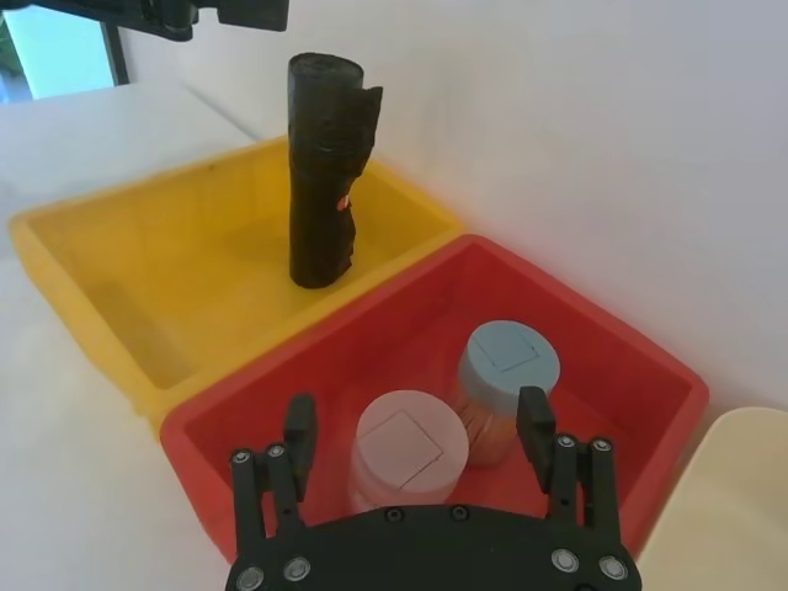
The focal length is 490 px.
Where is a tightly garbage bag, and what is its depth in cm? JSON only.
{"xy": [333, 111], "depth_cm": 27.7}
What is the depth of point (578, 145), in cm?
31.3
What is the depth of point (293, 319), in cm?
26.6
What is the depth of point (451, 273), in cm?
34.4
